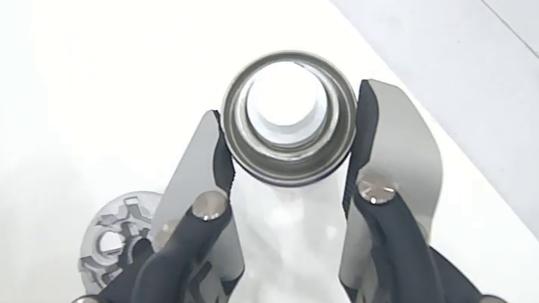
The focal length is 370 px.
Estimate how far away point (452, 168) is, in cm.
21.6
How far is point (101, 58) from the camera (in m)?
0.252
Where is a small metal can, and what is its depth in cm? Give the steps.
Position in the image: (289, 107)
Endpoints: (222, 115), (354, 122)
Span in the image = √((354 - 222)² + (122 - 115)²) = 132 px
True span ≈ 4.1 cm
Depth = focal length · true span / span in the image = 370 · 4.1 / 132 = 11.5 cm
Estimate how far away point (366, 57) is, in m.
0.236
